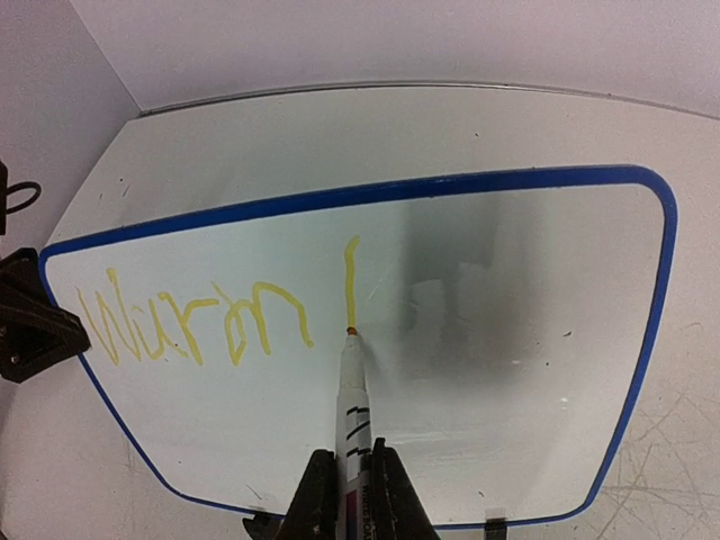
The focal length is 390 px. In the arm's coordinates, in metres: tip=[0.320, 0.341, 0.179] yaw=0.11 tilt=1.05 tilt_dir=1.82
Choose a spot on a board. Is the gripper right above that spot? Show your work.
Board: at (506, 371)
Spot straight below the gripper: (404, 476)
Error right in the image ~ 0.050 m
Error up in the image ~ 0.035 m
Image right, in the arm's axes = (cos(yaw), sin(yaw)) = (cos(0.11), sin(0.11)) = (0.994, 0.110)
Image up, in the arm's axes = (-sin(yaw), cos(yaw)) = (-0.110, 0.994)
Move = error right * image right + error up * image up = 0.050 * (0.994, 0.110) + 0.035 * (-0.110, 0.994) = (0.046, 0.040) m
Goal = tip + move = (0.320, 0.341) + (0.046, 0.040) = (0.366, 0.381) m
Distance to move = sqrt(0.046**2 + 0.040**2) = 0.061 m
Lined up (within 0.02 m)? 0.061 >= 0.02, so no
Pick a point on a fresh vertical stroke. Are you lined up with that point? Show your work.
Fresh vertical stroke: at (351, 281)
Spot straight below the gripper: (404, 476)
Error right in the image ~ -0.005 m
Error up in the image ~ 0.063 m
Image right, in the arm's axes = (cos(yaw), sin(yaw)) = (cos(0.11), sin(0.11)) = (0.994, 0.110)
Image up, in the arm's axes = (-sin(yaw), cos(yaw)) = (-0.110, 0.994)
Move = error right * image right + error up * image up = -0.005 * (0.994, 0.110) + 0.063 * (-0.110, 0.994) = (-0.012, 0.062) m
Goal = tip + move = (0.320, 0.341) + (-0.012, 0.062) = (0.308, 0.403) m
Distance to move = sqrt((-0.012)**2 + 0.062**2) = 0.063 m
Lined up (within 0.02 m)? 0.063 >= 0.02, so no
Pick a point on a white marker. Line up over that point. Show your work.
White marker: at (352, 394)
Spot straight below the gripper: (404, 476)
Error right in the image ~ -0.004 m
Error up in the image ~ 0.022 m
Image right, in the arm's axes = (cos(yaw), sin(yaw)) = (cos(0.11), sin(0.11)) = (0.994, 0.110)
Image up, in the arm's axes = (-sin(yaw), cos(yaw)) = (-0.110, 0.994)
Move = error right * image right + error up * image up = -0.004 * (0.994, 0.110) + 0.022 * (-0.110, 0.994) = (-0.006, 0.021) m
Goal = tip + move = (0.320, 0.341) + (-0.006, 0.021) = (0.314, 0.362) m
Distance to move = sqrt((-0.006)**2 + 0.021**2) = 0.022 m
Lined up already (within 0.02 m)? 0.022 >= 0.02, so no
